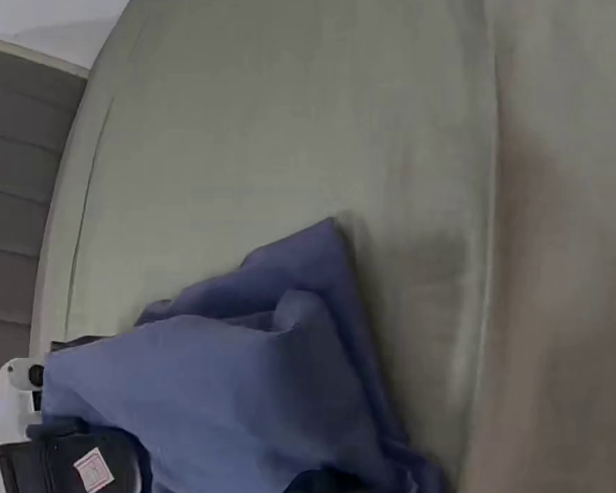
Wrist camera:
Is the surface at x=68, y=234 nearer than 0.4 meters to the camera or not? True or false?
Answer: False
Say how far the surface at x=577, y=209 is from the surface at x=68, y=234. Measure in meters.
Answer: Roughly 0.60 meters in a straight line.
How far back from the lens is the surface at x=582, y=95 in meters?
Answer: Looks like 0.08 meters.
Now determine: the surface at x=470, y=114 or the surface at x=144, y=459, which is farther from the camera?
Answer: The more distant is the surface at x=144, y=459.
Is the surface at x=410, y=459 in front of the surface at x=379, y=94, as seen from the camera? True or false?
Answer: True
What distance is there between the surface at x=144, y=459 and the surface at x=379, y=94 in meters?
Answer: I'd say 0.18 meters.
Depth of the surface at x=577, y=209 from the viewer in meters?
Answer: Looks like 0.08 meters.
